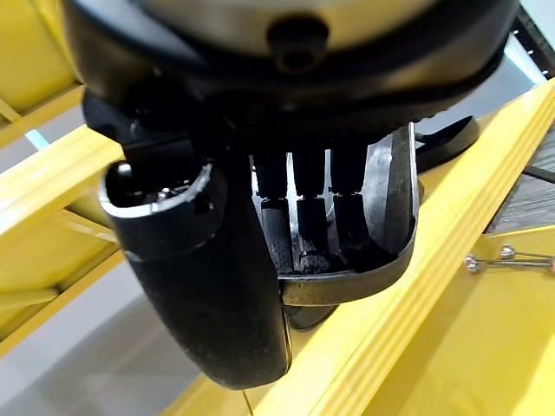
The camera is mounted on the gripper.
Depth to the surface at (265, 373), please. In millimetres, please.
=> 78 mm
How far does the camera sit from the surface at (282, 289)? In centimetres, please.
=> 8.1 cm
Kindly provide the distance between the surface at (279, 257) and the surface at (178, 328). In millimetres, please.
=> 36 mm
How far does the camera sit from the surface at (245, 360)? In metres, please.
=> 0.072 m
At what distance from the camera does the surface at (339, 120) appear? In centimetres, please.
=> 5.6 cm
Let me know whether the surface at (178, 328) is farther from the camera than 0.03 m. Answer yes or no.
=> Yes
